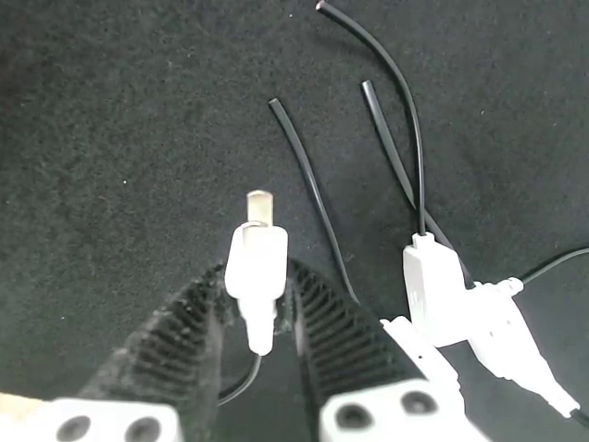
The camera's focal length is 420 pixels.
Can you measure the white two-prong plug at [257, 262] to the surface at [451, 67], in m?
Around 0.148 meters, point to point.
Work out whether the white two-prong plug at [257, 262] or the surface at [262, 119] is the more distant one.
The surface at [262, 119], by depth.
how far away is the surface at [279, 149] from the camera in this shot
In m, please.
Somewhere near 0.197 meters.
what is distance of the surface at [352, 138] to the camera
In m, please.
It's 0.203 meters away.
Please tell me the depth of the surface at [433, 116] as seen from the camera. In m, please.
About 0.209 meters from the camera.
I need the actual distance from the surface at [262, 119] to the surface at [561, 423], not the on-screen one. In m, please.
Around 0.293 meters, point to point.
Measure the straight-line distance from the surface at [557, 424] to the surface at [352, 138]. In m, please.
That's roughly 0.255 meters.
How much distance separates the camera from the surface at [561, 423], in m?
Depth: 0.295 meters.
